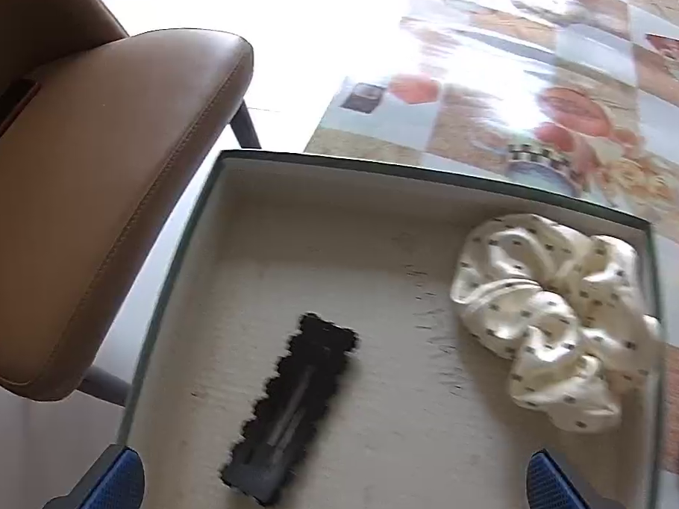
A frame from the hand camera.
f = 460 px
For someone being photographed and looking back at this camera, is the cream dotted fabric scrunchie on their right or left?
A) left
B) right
A
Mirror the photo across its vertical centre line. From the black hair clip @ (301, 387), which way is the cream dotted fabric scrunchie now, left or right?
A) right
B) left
B
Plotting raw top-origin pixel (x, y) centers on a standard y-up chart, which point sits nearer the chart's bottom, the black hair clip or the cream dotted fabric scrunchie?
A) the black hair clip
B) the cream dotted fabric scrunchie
B
